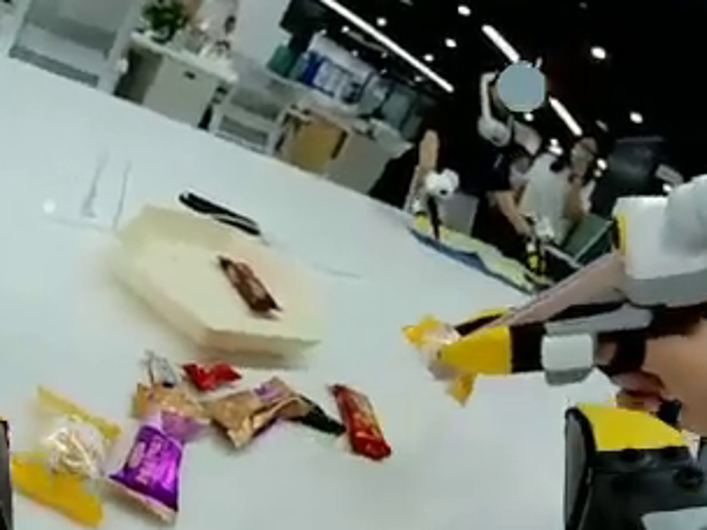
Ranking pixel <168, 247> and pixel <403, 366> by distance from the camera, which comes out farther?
pixel <403, 366>
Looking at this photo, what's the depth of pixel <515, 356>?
about 28.4 centimetres
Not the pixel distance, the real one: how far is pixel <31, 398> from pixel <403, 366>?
about 40.5 centimetres
